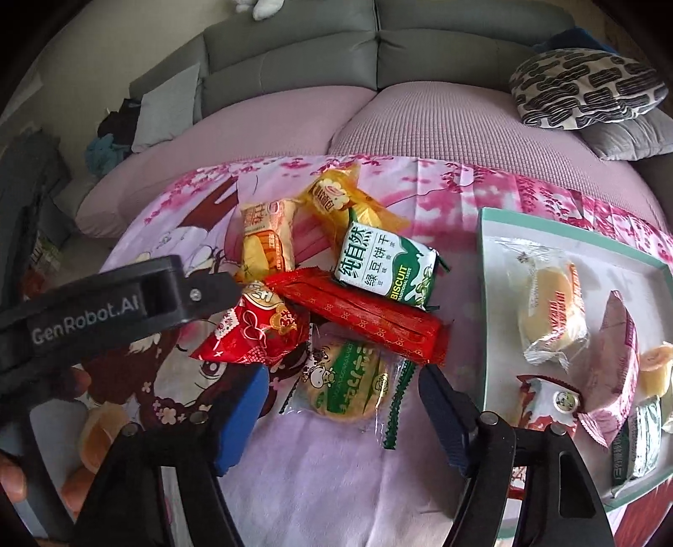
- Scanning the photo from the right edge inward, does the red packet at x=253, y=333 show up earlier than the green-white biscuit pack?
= no
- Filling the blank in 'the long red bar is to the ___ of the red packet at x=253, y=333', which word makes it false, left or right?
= left
